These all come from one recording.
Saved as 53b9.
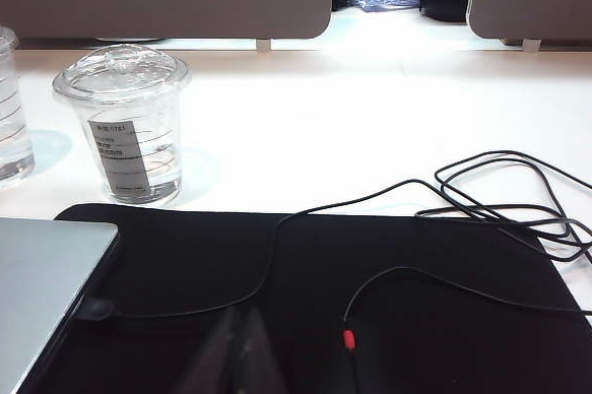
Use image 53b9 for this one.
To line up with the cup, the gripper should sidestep left.
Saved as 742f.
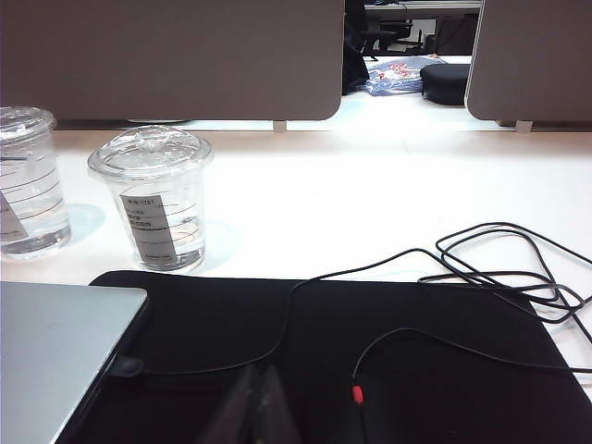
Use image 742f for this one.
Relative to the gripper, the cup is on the left.
